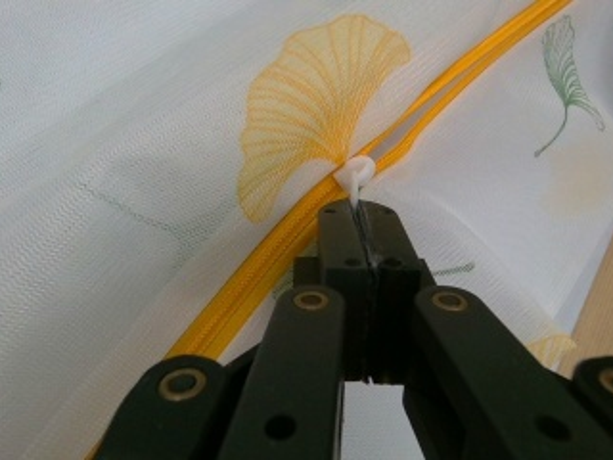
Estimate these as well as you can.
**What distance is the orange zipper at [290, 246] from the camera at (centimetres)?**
The camera is 11.8 cm from the orange zipper at [290, 246].

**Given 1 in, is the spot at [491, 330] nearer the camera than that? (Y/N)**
N

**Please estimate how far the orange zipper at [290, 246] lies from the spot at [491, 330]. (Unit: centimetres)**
roughly 6.5 cm

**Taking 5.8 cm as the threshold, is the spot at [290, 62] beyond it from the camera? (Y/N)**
Y

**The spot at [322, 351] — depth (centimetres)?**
About 6.2 cm.

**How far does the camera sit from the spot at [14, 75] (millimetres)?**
Looks like 107 mm.

